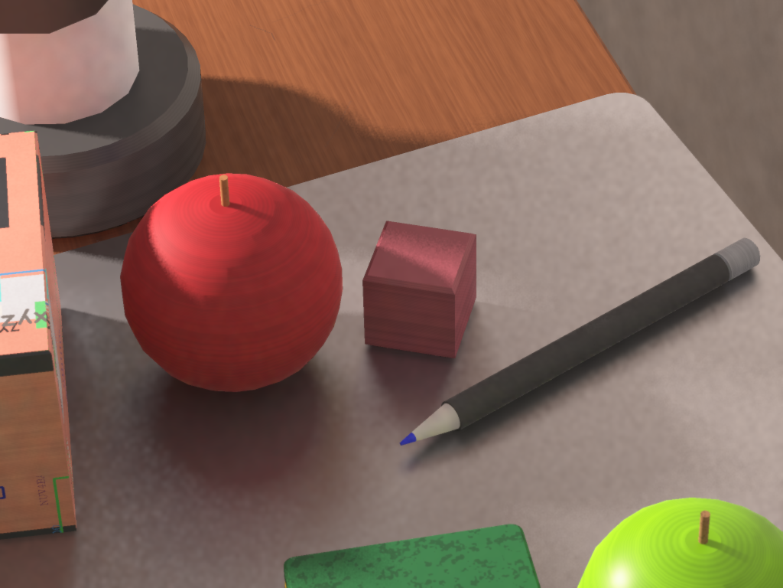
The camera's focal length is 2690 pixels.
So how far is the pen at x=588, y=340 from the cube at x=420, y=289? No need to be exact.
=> 2 inches.
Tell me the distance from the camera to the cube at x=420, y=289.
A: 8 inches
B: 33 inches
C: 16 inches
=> B
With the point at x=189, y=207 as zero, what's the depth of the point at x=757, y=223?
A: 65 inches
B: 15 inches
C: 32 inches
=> C
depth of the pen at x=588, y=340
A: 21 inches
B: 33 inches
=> B
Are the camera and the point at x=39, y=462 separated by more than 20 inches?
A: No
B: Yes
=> B
